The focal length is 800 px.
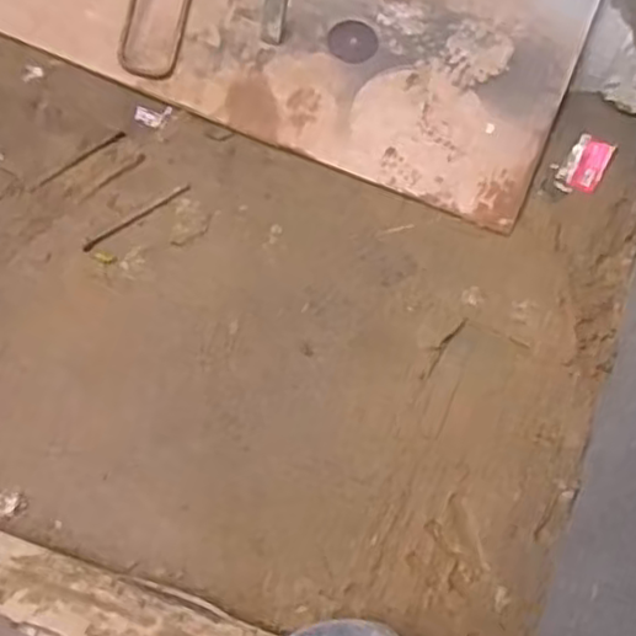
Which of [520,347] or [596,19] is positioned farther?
[596,19]

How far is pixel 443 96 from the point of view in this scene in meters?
1.56

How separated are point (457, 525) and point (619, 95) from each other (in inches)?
35.48

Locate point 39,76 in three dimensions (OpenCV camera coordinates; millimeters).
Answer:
(-514, -443, 1539)

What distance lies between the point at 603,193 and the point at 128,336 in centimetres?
90.1

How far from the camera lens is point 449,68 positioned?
1582 mm

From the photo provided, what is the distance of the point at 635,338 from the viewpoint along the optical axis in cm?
126.0

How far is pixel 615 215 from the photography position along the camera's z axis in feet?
4.83

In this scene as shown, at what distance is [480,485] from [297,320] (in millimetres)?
417

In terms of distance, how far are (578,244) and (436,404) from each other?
0.41m

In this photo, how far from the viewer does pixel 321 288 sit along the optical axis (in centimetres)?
140.4

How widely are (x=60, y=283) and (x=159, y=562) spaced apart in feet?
1.69

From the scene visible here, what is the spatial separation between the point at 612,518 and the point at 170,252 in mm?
852

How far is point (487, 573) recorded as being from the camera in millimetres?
1227

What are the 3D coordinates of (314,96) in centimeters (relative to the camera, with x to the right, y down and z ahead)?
(-0.5, -41.5, 154.5)

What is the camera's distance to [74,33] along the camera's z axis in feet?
5.19

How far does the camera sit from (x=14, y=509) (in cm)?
124.4

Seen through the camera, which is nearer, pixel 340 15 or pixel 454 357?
pixel 454 357

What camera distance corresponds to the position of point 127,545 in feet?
4.08

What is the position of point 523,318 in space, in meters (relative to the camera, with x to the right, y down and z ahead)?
(0.360, 0.002, 1.387)

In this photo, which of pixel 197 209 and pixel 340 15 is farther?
pixel 340 15
